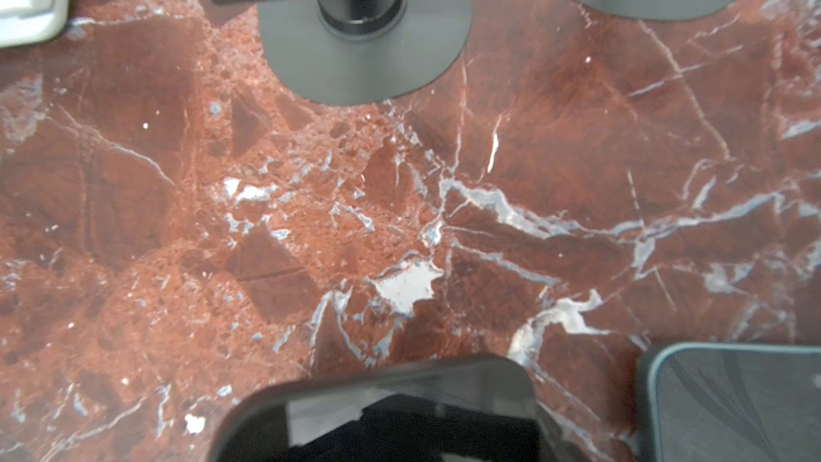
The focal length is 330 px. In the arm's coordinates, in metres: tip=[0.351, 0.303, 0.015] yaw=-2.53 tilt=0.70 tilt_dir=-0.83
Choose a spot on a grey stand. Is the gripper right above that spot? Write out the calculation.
Grey stand: at (358, 44)
Going straight down, the gripper lands at: (398, 412)
Error right in the picture ≈ -0.015 m
Error up in the picture ≈ 0.120 m
Picture right, in the arm's axes = (cos(yaw), sin(yaw)) = (cos(-2.53), sin(-2.53)) = (-0.819, -0.574)
Picture up, in the arm's axes = (-sin(yaw), cos(yaw)) = (0.574, -0.819)
Move = error right × picture right + error up × picture up = -0.015 × (-0.819, -0.574) + 0.120 × (0.574, -0.819) = (0.081, -0.090) m
Target = tip + move = (0.351, 0.303) + (0.081, -0.090) = (0.432, 0.213) m
Distance to move = √(0.081² + (-0.090)²) = 0.121 m
Lined up (within 0.02 m)? 0.121 ≥ 0.02, so no
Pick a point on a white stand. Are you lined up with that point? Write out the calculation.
White stand: at (10, 20)
Going straight down, the gripper lands at: (398, 412)
Error right in the picture ≈ -0.145 m
Error up in the picture ≈ 0.130 m
Picture right, in the arm's axes = (cos(yaw), sin(yaw)) = (cos(-2.53), sin(-2.53)) = (-0.819, -0.574)
Picture up, in the arm's axes = (-sin(yaw), cos(yaw)) = (0.574, -0.819)
Move = error right × picture right + error up × picture up = -0.145 × (-0.819, -0.574) + 0.130 × (0.574, -0.819) = (0.193, -0.023) m
Target = tip + move = (0.351, 0.303) + (0.193, -0.023) = (0.544, 0.280) m
Distance to move = √(0.193² + (-0.023)²) = 0.194 m
Lined up (within 0.02 m)? 0.194 ≥ 0.02, so no
